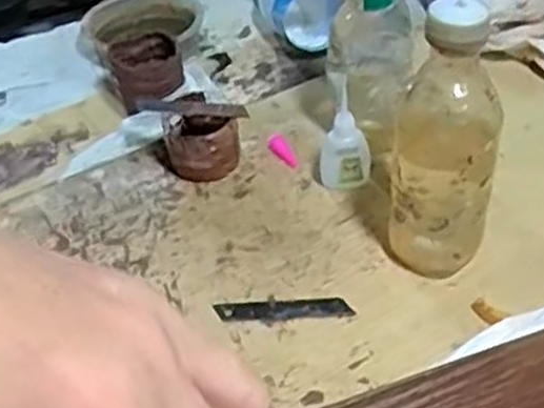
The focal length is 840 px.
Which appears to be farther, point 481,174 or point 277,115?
point 277,115

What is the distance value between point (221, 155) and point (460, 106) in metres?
0.25

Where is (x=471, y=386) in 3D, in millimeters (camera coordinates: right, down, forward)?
(74, 68, 306)

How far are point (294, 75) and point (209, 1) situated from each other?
18.5 centimetres

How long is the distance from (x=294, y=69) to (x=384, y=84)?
0.20 m

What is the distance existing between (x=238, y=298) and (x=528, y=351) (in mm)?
342

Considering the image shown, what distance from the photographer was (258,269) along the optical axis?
653mm

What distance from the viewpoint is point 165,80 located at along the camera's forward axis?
0.79 meters

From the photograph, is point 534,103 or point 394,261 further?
point 534,103

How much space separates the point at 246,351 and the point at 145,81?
0.986 ft

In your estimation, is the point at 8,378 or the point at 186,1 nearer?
the point at 8,378

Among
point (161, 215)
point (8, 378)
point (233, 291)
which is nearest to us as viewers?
point (8, 378)

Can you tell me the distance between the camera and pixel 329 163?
2.290 ft

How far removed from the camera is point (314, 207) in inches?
27.62

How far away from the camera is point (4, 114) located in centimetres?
85.7

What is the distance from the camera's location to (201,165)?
0.73m

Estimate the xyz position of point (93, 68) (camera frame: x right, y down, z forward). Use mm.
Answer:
(-190, -144, 906)

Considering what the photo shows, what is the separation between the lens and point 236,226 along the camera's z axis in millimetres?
692

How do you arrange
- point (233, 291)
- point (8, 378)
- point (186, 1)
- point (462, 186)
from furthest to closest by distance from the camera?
point (186, 1)
point (233, 291)
point (462, 186)
point (8, 378)

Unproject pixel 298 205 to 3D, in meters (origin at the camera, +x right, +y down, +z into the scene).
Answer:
(0.022, 0.001, 0.704)

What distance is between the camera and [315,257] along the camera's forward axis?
2.162 ft

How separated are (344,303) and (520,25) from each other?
1.300ft

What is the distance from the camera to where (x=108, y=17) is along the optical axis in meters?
0.94
